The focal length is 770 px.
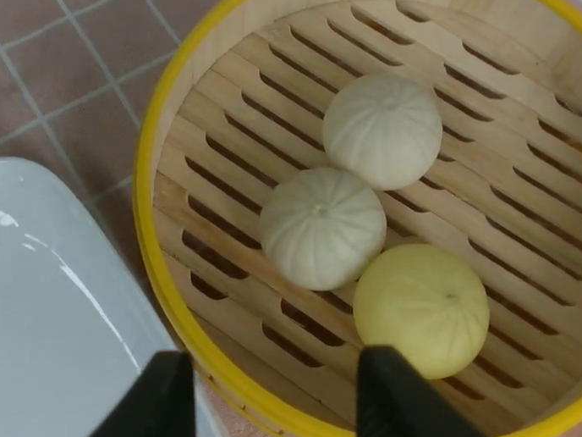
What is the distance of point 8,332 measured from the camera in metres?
0.345

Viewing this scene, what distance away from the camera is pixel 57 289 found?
351 millimetres

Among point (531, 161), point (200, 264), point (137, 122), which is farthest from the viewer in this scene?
point (137, 122)

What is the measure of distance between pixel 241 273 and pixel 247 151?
2.29 inches

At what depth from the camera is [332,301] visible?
33.9 cm

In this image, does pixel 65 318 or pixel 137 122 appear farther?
pixel 137 122

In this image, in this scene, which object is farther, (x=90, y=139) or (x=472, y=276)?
(x=90, y=139)

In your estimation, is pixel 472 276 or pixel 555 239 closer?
pixel 472 276

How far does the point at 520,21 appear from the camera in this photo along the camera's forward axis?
36.5 cm

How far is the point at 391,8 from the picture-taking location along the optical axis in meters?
0.381

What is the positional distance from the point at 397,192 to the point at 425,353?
0.286 ft

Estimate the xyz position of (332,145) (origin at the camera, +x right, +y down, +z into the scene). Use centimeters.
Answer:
(1.8, -3.2, 33.5)

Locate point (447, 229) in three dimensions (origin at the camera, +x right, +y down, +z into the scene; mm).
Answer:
(71, 5, 352)

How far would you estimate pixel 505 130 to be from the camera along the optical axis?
368 millimetres

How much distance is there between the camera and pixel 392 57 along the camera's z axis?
1.245ft

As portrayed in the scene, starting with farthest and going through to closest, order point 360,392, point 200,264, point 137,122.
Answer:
point 137,122
point 200,264
point 360,392

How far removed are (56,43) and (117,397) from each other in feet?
0.624

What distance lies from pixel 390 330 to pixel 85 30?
0.232 meters

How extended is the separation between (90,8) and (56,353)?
0.188 meters

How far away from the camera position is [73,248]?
1.148 feet

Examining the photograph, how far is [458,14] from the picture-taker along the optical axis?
0.377 metres

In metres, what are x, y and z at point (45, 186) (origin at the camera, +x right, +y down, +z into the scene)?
(-0.114, -0.015, 0.349)

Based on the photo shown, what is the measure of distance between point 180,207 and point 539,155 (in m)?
0.170
